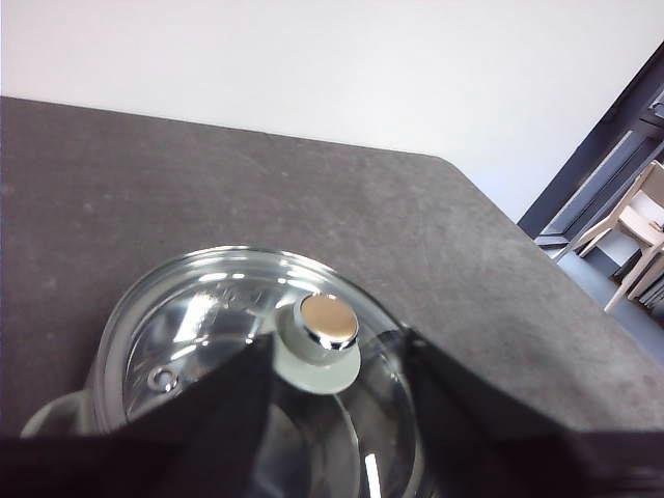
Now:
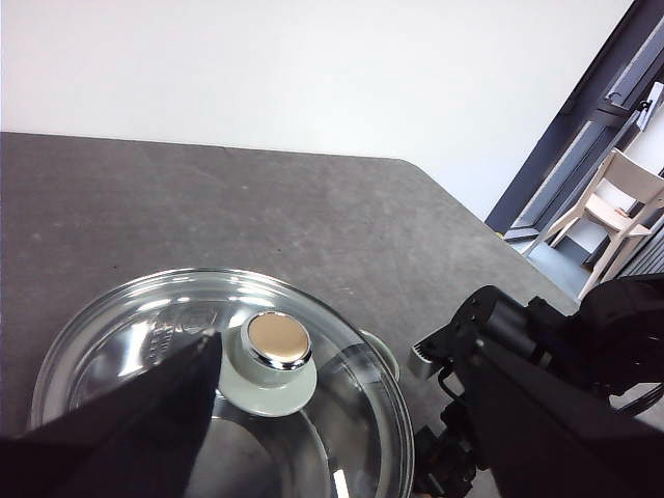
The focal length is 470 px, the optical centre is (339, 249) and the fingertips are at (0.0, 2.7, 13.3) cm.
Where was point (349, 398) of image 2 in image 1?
[382, 388]
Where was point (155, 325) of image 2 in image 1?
[206, 298]
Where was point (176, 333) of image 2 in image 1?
[223, 308]
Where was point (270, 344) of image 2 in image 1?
[321, 323]
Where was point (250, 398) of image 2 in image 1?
[297, 374]
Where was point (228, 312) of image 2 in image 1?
[275, 294]
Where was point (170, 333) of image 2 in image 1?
[218, 308]
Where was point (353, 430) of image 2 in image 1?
[383, 419]
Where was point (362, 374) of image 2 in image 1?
[398, 364]
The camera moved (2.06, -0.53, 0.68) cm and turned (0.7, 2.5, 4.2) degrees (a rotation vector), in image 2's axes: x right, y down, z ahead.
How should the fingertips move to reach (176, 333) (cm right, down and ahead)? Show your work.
In image 1: (223, 308)
Lens distortion: small
With the camera's turn undone = (223, 308) rotated by (-0.7, -2.5, -4.2) degrees = (206, 324)
Parallax in x = 206 − 176 = 30 px
Pixels from centre = 206 − 339 = -133 px
Depth = (focal length × move right − pixels from centre × move ahead) / parallax = (470 × 2.06 − (-133) × 0.68) / 30 = (968.2 − (-90.44)) / 30 = 1058.64 / 30 = 35.3 cm
Right of the camera = (x − centre x) × depth / focal length = (176 − 339) × 35.3 / 470 = -12.2 cm
Down from the camera = (y − centre y) × depth / focal length = (333 − 249) × 35.3 / 470 = 6.3 cm
Offset = (right, down, depth) − fingertips = (-12.2, 6.3, 35.3) − (0.0, 2.7, 13.3) = (-12.2, 3.6, 22.0) cm
Between the fingers? no
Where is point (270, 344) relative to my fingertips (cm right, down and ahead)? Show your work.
In image 1: (321, 323)
Lens distortion: small
With the camera's turn undone = (321, 323) rotated by (-0.7, -2.5, -4.2) degrees = (306, 331)
Parallax in x = 306 − 270 = 36 px
Pixels from centre = 306 − 339 = -33 px
Depth = (focal length × move right − pixels from centre × move ahead) / parallax = (470 × 2.06 − (-33) × 0.68) / 36 = (968.2 − (-22.44)) / 36 = 990.64 / 36 = 27.5 cm
Right of the camera = (x − centre x) × depth / focal length = (270 − 339) × 27.5 / 470 = -4.0 cm
Down from the camera = (y − centre y) × depth / focal length = (344 − 249) × 27.5 / 470 = 5.6 cm
Offset = (right, down, depth) − fingertips = (-4.0, 5.6, 27.5) − (0.0, 2.7, 13.3) = (-4.0, 2.9, 14.2) cm
Between the fingers? no
